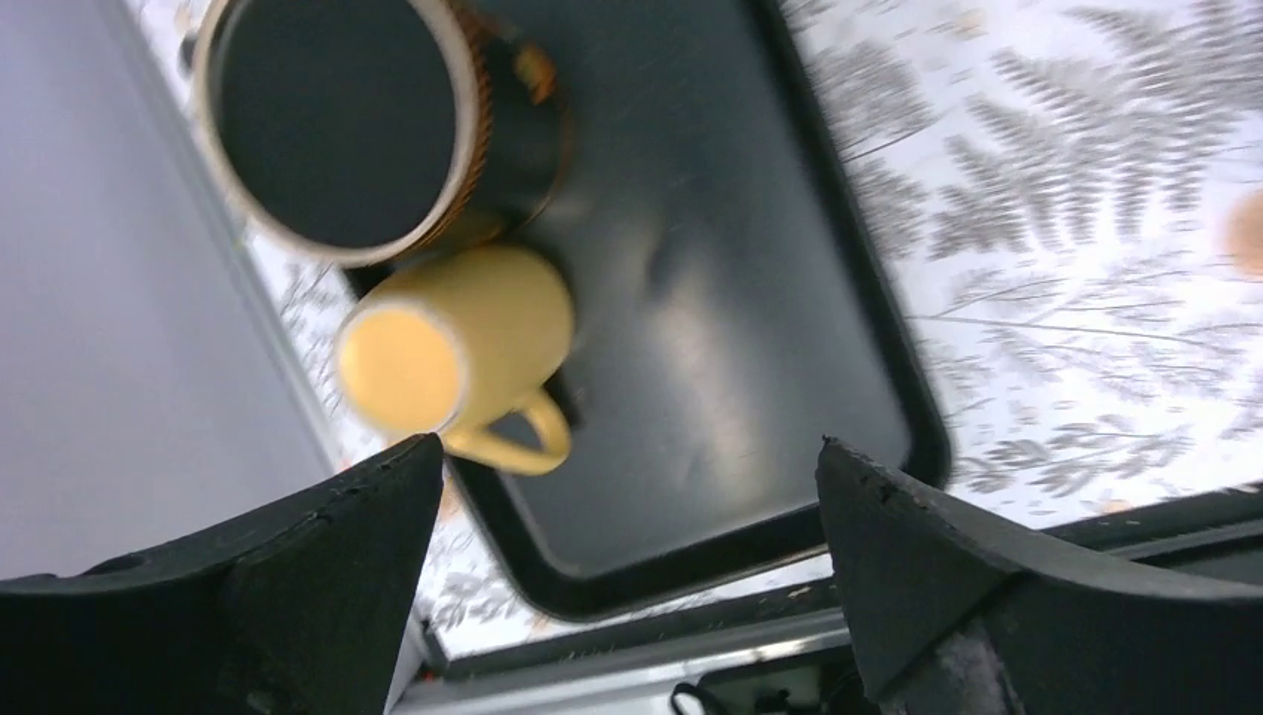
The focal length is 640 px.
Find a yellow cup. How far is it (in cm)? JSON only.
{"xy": [453, 338], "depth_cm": 23.4}
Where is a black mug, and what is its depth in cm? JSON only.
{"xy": [383, 118], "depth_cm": 20.6}
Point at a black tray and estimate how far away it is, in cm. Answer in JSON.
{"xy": [743, 353], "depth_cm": 32.0}
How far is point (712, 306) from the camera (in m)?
0.316
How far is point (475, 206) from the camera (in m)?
0.232
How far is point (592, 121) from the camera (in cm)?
30.2
